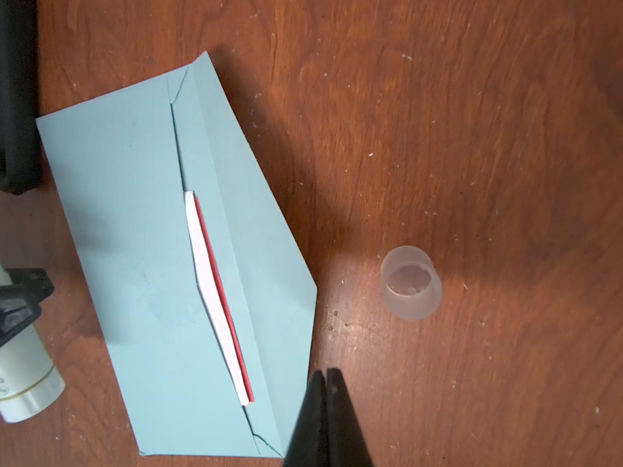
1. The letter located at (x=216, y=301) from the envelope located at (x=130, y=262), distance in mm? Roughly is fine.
Approximately 61 millimetres.
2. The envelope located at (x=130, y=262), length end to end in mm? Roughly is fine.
Maybe 223 millimetres.
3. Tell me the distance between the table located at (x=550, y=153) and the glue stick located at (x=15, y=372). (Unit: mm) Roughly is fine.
Best guess: 277 millimetres.
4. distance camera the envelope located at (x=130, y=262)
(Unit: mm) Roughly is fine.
Looks like 177 millimetres.
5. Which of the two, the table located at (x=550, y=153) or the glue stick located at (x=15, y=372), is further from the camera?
I'd go with the glue stick.
